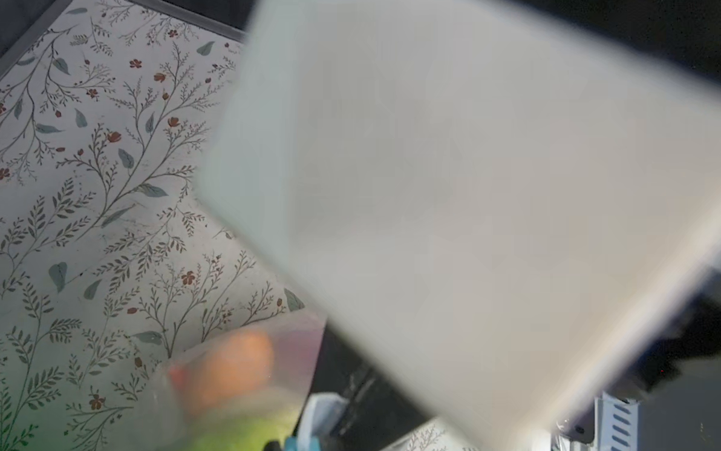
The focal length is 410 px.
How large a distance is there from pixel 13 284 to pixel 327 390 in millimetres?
441

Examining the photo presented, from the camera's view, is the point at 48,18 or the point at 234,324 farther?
the point at 48,18

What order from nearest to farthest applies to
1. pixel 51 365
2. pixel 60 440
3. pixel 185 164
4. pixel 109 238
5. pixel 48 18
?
pixel 60 440, pixel 51 365, pixel 109 238, pixel 185 164, pixel 48 18

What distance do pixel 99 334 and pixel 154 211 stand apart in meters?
0.14

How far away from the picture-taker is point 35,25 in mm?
514

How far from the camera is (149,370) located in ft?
1.22

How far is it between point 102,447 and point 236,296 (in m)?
0.18

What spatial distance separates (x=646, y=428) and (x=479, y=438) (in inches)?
21.67

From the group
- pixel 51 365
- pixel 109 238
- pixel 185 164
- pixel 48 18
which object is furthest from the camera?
pixel 48 18

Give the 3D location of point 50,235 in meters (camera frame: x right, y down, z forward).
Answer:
(-0.341, 0.010, 0.399)

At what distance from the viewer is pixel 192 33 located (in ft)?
1.86

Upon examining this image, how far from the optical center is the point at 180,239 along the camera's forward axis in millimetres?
437

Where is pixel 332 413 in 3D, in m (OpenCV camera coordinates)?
(-0.008, 0.043, 0.100)

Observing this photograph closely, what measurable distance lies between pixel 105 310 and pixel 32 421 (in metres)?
0.11

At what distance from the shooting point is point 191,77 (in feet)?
1.75

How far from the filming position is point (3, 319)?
1.159 feet

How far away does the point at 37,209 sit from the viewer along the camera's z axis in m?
0.41

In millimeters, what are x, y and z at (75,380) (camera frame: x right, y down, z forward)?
(-274, 139, 351)

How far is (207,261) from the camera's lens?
435 millimetres

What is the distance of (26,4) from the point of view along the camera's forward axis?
512 millimetres

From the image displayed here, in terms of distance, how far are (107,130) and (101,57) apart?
0.12 metres

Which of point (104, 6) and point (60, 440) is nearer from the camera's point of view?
point (60, 440)
